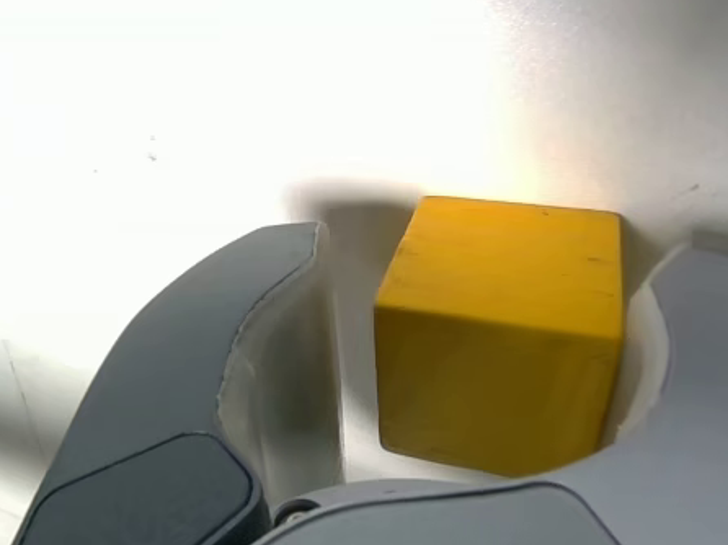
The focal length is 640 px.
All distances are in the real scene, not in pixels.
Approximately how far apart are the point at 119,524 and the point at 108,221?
12.6 centimetres

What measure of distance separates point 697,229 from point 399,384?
0.067 metres

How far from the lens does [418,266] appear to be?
11.6 cm

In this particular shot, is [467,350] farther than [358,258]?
No

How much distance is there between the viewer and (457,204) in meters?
0.136

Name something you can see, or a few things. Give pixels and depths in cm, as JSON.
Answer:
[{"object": "yellow cube", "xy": [501, 328], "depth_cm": 10.3}]

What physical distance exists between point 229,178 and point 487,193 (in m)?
0.061

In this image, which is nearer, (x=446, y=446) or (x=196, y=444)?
(x=196, y=444)

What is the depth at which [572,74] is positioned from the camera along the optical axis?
0.389 feet

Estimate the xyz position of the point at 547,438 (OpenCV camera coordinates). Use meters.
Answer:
(0.031, 0.029, 0.111)

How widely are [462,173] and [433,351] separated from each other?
4.4cm

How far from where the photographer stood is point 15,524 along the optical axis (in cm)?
32.5

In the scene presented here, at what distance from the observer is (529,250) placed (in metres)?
0.119

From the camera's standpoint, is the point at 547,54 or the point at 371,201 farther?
the point at 371,201

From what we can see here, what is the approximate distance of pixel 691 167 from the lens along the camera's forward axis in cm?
12.2

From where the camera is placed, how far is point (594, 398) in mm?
104

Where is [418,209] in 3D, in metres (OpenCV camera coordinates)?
(0.011, -0.013, 0.135)

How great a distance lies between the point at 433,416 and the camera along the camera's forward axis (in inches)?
4.58
